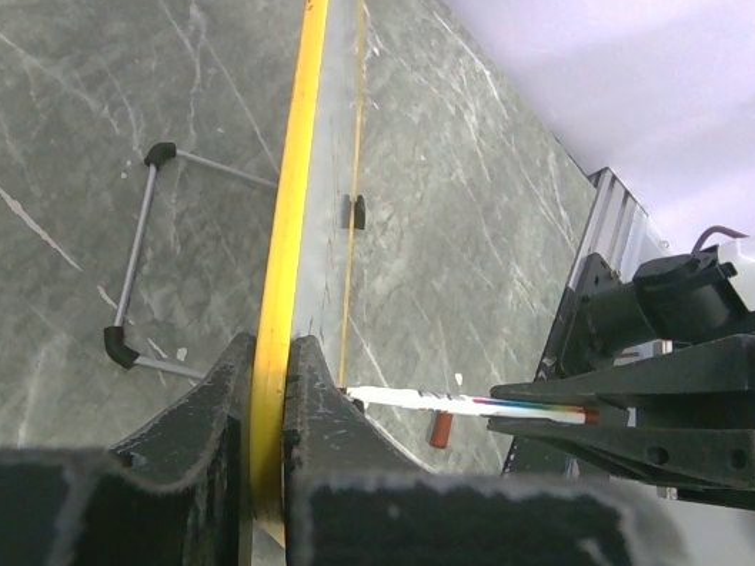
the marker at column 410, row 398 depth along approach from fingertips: 2.9 in
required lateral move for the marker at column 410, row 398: right
